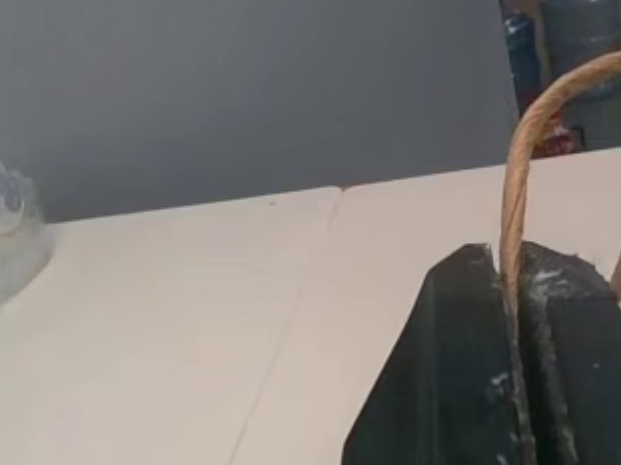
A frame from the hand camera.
<question>Could you check if the spot at pixel (558, 458) is closer to the camera than 0.1 m? Yes or no?</question>
<answer>Yes.</answer>
<question>i need the depth for the spot at pixel (310, 302)
(in meters) A rough figure will do. Number only.</question>
<answer>0.58</answer>
<question>How far away from the viewer does the spot at pixel (356, 460) sit in meters? A rough figure will do. Number only.</question>
<answer>0.07</answer>
<question>How much farther away does the spot at pixel (256, 352) sit than the spot at pixel (452, 378) in meters? A rough figure will do. Number only.</question>
<answer>0.48</answer>
<question>What's the camera's distance to the spot at pixel (442, 332) in meters? A rough figure will do. Number only.</question>
<answer>0.07</answer>
<question>What's the z-distance of the spot at pixel (526, 450) from the camera in meters? A rough figure will do. Number only.</question>
<answer>0.06</answer>
